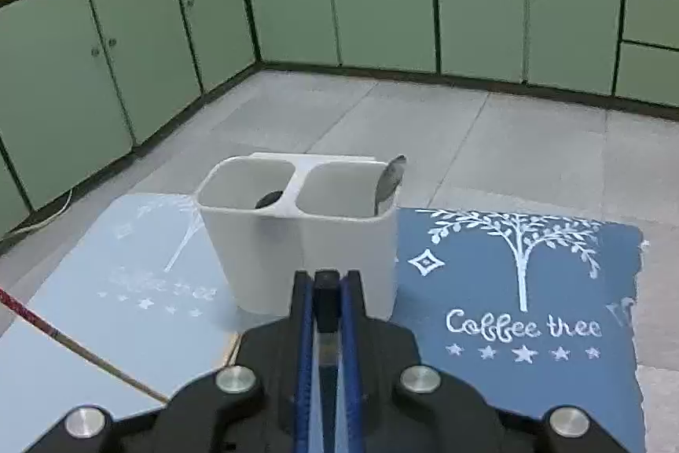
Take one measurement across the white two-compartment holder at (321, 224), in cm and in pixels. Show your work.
Real size ≈ 14.3 cm
Opposite edges: (207, 232), (396, 238)
Apparent size = √((396 − 207)² + (238 − 232)²) = 189 px
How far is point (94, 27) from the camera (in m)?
1.50
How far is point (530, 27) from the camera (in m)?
1.66
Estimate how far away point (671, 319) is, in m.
0.85
